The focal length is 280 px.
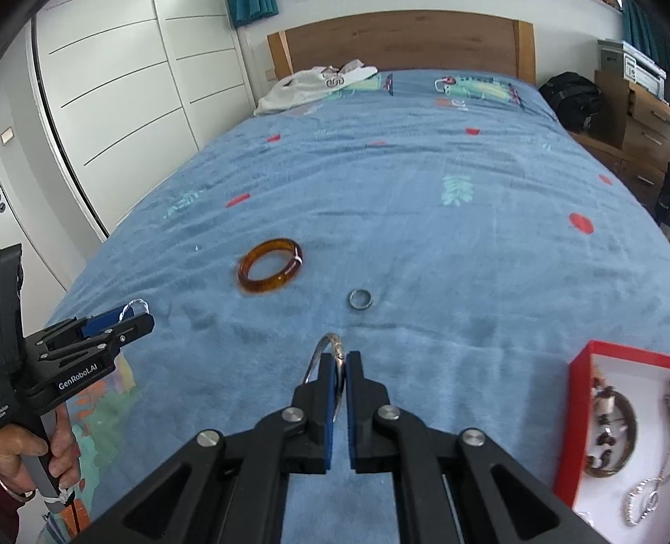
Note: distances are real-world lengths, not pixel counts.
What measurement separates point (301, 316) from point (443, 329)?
0.125m

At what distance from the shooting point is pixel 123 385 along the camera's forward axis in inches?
8.82

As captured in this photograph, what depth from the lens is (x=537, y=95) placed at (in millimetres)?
796

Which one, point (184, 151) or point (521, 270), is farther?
point (184, 151)

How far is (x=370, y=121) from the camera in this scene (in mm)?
674

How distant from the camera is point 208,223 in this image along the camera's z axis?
0.414m

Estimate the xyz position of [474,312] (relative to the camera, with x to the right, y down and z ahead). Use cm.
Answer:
(12.0, 3.4, 21.2)

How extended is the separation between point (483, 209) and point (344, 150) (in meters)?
0.319

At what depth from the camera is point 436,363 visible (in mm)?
188

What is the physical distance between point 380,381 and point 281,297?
0.424ft

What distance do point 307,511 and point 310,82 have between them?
4.720ft

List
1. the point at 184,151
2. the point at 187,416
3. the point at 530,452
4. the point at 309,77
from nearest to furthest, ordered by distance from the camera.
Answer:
the point at 530,452 < the point at 187,416 < the point at 309,77 < the point at 184,151

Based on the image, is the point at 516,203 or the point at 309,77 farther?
the point at 309,77

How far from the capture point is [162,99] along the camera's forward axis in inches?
37.40

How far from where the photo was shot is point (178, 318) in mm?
276

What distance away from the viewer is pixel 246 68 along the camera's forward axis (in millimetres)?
1471

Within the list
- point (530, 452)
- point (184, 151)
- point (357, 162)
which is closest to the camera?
point (530, 452)

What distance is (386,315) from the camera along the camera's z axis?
0.756 ft

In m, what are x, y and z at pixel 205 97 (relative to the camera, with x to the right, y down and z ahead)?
(-0.747, -1.020, 1.225)

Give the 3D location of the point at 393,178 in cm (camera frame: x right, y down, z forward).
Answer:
(9.1, -14.7, 40.5)

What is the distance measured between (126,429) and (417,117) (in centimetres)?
89.2

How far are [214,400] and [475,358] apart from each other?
0.718 ft

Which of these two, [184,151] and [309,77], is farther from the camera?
[184,151]
